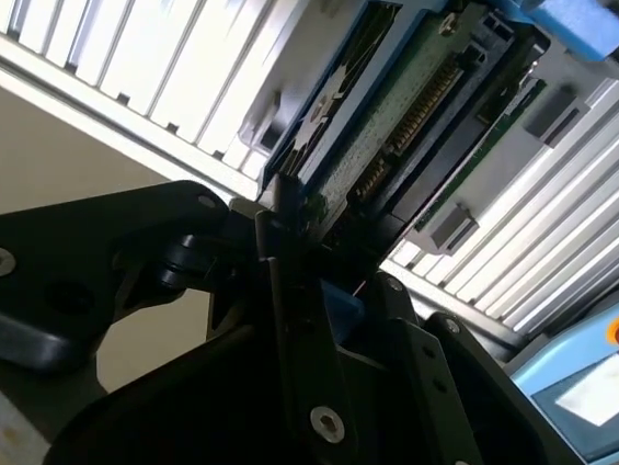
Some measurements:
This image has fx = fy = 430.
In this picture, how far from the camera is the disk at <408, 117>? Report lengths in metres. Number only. 0.114
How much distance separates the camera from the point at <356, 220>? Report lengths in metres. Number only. 0.121
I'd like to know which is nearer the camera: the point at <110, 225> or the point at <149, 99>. point at <110, 225>
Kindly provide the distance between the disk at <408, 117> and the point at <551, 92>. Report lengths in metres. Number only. 0.264
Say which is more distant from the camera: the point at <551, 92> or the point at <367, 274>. point at <551, 92>
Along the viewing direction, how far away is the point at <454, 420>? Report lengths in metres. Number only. 0.074
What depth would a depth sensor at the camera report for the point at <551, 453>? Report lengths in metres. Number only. 0.081
